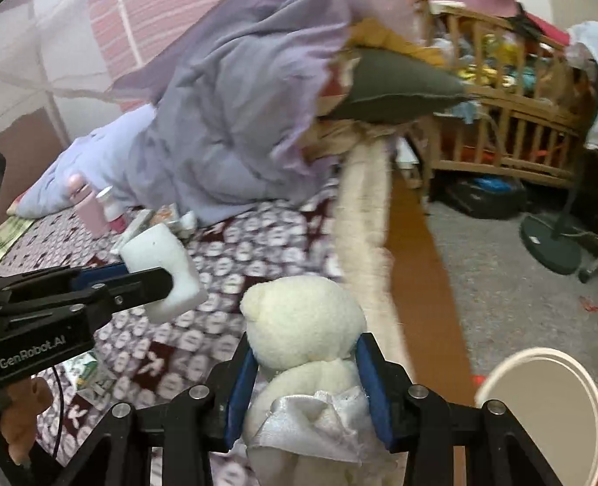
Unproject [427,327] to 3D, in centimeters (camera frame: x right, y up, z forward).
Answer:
(11.4, -7.3, 21.2)

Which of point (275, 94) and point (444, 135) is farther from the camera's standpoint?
point (444, 135)

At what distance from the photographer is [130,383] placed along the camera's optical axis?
22.1 cm

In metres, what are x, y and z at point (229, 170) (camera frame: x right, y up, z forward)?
(-0.098, 0.103, 0.366)

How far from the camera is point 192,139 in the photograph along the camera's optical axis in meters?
0.329

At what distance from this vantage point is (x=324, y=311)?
0.099m

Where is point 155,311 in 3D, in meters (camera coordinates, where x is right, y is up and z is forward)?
(-0.087, -0.040, 0.144)

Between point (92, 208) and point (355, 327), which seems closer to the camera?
point (355, 327)

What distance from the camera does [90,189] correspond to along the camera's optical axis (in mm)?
481

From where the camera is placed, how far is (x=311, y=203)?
0.338m

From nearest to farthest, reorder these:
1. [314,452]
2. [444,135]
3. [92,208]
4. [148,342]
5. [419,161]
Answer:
[314,452] → [148,342] → [92,208] → [444,135] → [419,161]

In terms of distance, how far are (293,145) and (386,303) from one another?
19.3cm

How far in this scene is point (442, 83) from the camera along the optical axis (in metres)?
0.284

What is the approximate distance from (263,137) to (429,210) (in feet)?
3.013

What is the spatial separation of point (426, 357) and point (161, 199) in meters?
0.427

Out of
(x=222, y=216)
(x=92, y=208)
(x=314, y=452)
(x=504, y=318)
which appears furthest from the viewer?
(x=504, y=318)

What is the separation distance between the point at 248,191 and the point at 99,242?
383 millimetres

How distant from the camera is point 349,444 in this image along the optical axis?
7.0cm

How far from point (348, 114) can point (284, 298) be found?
31.0 centimetres

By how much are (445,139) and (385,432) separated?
101.5 centimetres

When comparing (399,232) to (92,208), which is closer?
(399,232)

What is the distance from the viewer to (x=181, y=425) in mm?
57

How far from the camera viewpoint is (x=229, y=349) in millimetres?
232
